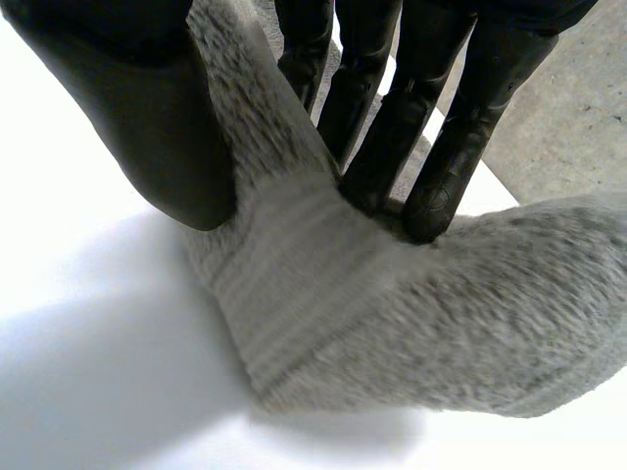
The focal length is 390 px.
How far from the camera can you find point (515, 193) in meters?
0.612

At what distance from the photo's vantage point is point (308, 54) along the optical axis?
0.145 m

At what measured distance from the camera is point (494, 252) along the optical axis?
11.7cm

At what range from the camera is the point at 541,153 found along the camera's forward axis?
58.5cm

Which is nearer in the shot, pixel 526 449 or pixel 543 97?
pixel 526 449

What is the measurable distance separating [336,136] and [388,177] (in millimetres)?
33

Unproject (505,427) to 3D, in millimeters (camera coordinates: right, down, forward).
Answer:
(106, 106, 207)

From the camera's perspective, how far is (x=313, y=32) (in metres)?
0.140

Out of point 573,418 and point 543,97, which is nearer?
point 573,418

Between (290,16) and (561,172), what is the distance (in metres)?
0.578

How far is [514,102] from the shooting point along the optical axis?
23.81 inches

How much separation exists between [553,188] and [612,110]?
4.92 inches

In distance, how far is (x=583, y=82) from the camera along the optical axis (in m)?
0.545

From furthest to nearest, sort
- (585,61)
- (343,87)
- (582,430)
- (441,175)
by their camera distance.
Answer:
(585,61) > (582,430) > (343,87) > (441,175)

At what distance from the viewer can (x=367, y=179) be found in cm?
12.0

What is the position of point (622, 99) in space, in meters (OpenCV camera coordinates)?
(0.423, -0.179, 0.518)

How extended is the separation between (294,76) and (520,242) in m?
0.096

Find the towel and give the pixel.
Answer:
(392, 323)
